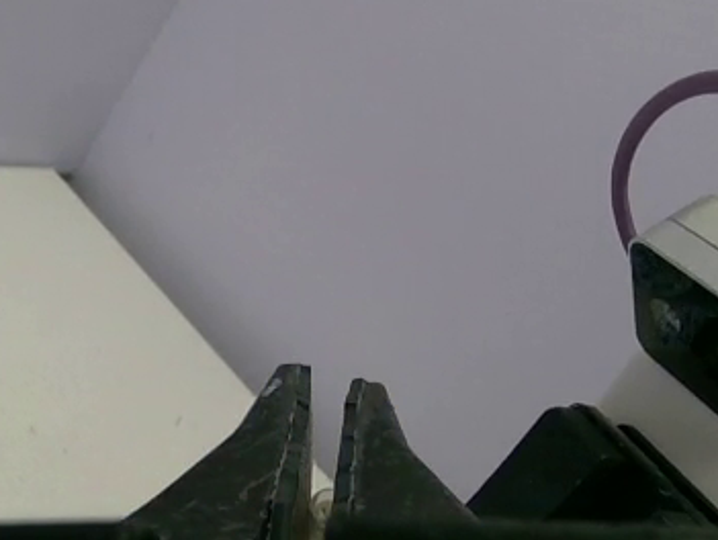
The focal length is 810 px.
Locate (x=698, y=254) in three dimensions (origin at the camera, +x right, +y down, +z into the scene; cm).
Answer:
(7.4, -0.3, 17.4)

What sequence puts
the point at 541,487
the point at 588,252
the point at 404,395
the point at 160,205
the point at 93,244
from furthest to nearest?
the point at 160,205, the point at 93,244, the point at 404,395, the point at 588,252, the point at 541,487

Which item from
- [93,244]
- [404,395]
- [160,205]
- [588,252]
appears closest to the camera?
[588,252]

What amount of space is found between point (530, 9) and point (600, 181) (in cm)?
17.0

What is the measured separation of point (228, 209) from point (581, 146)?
389 millimetres

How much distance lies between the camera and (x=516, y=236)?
0.76 m

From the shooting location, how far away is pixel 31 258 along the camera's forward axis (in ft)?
2.59

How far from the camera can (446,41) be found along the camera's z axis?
77.9 cm

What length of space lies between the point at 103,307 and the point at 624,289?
50.2cm

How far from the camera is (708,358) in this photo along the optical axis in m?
0.18

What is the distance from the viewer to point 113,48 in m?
0.88

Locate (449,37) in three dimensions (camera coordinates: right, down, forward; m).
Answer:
(0.086, -0.221, 0.777)

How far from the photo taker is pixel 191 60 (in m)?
0.91

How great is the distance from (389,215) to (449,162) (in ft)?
0.27

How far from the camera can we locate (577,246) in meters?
0.74

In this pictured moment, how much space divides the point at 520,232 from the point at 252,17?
14.55 inches

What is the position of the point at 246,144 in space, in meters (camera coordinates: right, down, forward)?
(-0.122, -0.136, 0.883)

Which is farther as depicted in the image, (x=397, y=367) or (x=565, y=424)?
(x=397, y=367)

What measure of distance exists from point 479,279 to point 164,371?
0.32 m

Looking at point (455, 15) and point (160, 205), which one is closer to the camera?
point (455, 15)

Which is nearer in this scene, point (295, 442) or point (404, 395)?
point (295, 442)

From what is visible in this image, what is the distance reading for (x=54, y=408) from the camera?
2.153ft

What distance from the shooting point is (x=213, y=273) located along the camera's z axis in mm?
914
